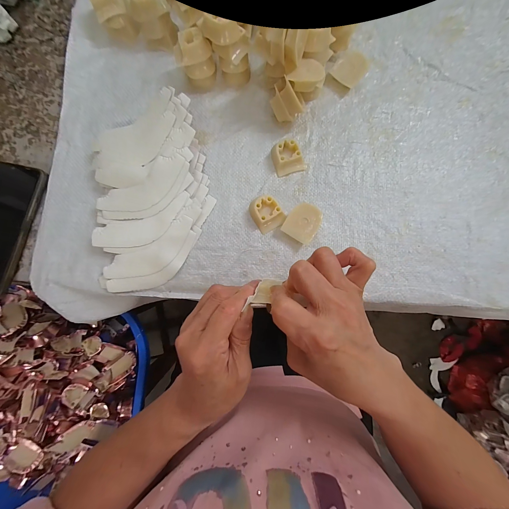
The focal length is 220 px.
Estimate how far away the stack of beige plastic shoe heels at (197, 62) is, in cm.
28.8
